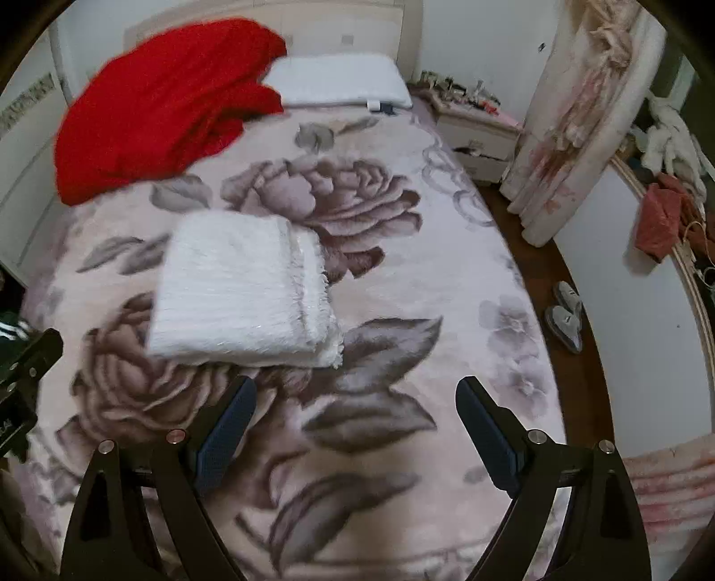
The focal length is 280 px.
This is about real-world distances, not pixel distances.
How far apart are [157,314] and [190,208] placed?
268 mm

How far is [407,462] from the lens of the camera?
38.7 centimetres

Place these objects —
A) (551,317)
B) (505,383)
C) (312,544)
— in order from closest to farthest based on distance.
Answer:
(312,544), (505,383), (551,317)

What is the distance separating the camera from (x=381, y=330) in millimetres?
483

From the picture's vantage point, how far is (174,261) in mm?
415

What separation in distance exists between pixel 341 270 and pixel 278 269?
0.14m

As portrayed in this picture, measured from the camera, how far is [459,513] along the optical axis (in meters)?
0.34

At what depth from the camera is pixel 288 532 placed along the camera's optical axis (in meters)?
0.32

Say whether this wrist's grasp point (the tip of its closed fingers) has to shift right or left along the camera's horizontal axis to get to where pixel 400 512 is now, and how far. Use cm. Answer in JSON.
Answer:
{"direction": "right", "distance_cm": 6.4}

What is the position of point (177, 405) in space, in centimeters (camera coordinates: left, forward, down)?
(31.4, 38.8, 16.3)

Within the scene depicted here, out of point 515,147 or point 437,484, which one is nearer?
point 437,484

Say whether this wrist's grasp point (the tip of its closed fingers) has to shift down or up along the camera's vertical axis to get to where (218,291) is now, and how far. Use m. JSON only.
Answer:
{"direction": "up", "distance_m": 0.067}

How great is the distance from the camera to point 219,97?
1.984ft

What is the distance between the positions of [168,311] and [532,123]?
1763 millimetres

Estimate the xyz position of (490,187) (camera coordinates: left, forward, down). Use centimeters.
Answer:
(-83.3, 150.5, -78.5)

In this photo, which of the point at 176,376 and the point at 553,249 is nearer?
the point at 176,376

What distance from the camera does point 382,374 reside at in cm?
44.9

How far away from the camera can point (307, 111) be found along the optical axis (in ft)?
2.44

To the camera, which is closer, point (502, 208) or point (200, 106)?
point (200, 106)

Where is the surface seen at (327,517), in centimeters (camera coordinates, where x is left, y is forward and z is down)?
(4.8, 34.1, 31.7)

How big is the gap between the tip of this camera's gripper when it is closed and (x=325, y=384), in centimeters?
32.4

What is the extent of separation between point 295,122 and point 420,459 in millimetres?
916

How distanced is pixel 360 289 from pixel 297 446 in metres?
0.29

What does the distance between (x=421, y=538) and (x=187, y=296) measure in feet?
1.76

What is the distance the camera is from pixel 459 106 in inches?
39.99

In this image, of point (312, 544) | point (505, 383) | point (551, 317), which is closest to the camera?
point (312, 544)

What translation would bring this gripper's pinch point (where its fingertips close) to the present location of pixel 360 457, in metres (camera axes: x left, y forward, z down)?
(-0.001, 0.260, 0.190)
